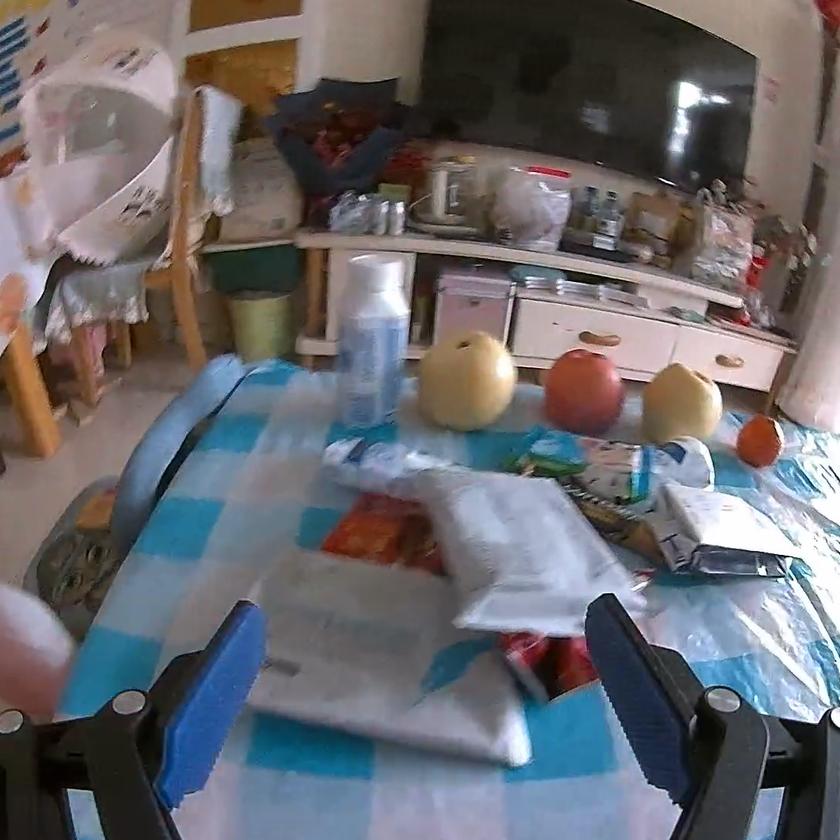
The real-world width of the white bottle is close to 5.2 cm.
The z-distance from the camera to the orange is 37.9 cm.
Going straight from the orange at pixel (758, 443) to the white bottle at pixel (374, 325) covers 37.7 cm.
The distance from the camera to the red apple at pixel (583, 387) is 37.8 cm.
